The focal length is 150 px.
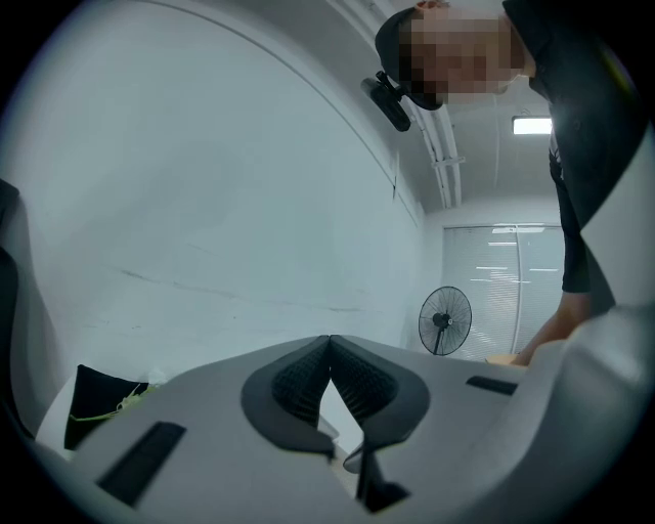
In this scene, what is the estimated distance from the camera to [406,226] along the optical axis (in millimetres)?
1485

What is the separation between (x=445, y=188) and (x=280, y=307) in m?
2.323

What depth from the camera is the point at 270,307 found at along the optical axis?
0.501 meters

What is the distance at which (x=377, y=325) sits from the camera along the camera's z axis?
41.98 inches

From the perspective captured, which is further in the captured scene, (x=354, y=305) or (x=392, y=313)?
(x=392, y=313)

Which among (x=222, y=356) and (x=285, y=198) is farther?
(x=285, y=198)

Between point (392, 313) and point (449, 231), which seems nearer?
point (392, 313)

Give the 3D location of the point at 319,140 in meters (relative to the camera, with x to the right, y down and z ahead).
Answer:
(-0.042, -0.584, 0.630)

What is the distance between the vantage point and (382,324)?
1.125m

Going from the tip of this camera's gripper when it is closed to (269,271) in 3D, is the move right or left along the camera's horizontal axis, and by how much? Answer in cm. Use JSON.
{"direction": "left", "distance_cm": 20.6}

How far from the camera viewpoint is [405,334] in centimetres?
163.0

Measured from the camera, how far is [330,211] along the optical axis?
2.283 ft

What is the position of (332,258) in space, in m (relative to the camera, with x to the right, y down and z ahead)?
(0.016, -0.016, 0.714)

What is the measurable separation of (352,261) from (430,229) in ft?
6.338

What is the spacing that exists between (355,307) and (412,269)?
1.174 metres

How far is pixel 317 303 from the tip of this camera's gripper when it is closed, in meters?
0.563

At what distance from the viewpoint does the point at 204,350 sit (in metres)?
0.339

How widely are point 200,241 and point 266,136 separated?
0.433 metres

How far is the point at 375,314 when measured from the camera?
3.385 feet

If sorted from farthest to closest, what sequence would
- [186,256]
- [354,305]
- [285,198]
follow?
[354,305] > [285,198] > [186,256]

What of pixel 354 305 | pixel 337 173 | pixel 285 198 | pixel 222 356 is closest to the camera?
pixel 222 356

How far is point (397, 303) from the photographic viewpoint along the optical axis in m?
1.348

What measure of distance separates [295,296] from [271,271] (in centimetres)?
13.6

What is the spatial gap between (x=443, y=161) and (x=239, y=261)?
2.042 meters

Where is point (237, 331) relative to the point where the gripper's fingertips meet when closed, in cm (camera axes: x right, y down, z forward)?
(-29.0, 16.3, 30.8)

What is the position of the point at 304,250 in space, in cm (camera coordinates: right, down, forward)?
(-9.5, -4.6, 60.1)

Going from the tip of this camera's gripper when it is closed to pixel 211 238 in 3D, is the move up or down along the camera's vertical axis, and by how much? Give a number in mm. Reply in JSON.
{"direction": "up", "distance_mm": 118}
